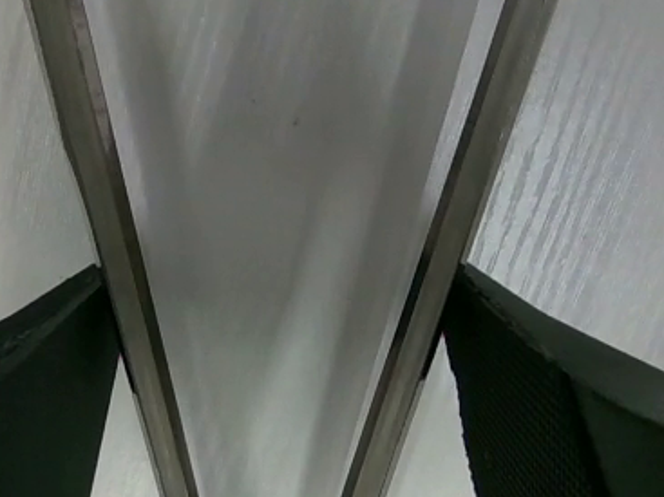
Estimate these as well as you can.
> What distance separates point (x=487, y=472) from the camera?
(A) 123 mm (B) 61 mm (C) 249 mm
A
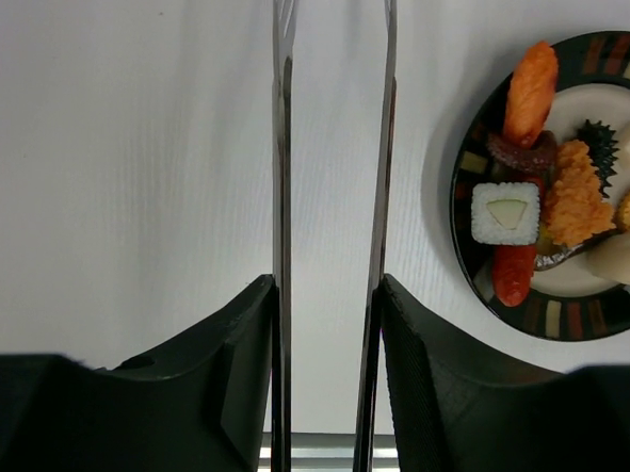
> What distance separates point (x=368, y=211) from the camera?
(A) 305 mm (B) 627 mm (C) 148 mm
A
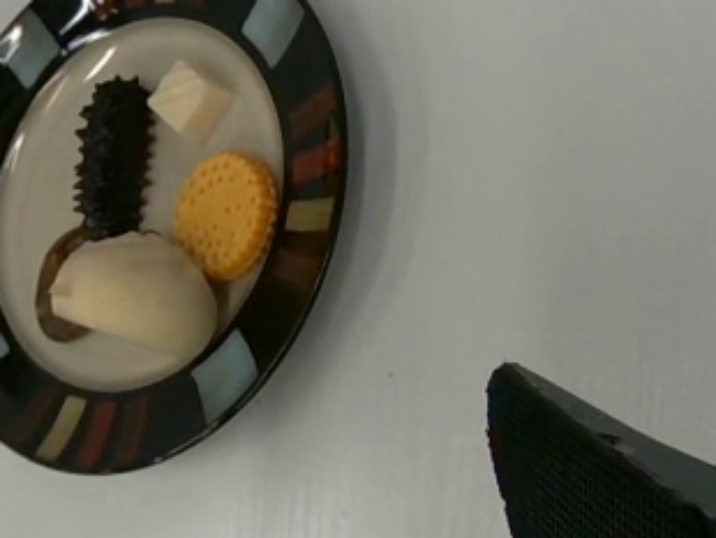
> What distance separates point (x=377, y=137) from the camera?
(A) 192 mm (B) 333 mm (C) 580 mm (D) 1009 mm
B
